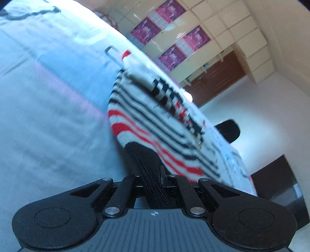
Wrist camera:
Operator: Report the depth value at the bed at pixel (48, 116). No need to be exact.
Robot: 0.1 m
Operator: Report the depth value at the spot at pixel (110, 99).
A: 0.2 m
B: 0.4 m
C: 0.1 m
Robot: A
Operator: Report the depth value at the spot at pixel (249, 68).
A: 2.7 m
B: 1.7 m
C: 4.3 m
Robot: A
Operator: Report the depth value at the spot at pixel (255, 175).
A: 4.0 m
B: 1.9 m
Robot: B
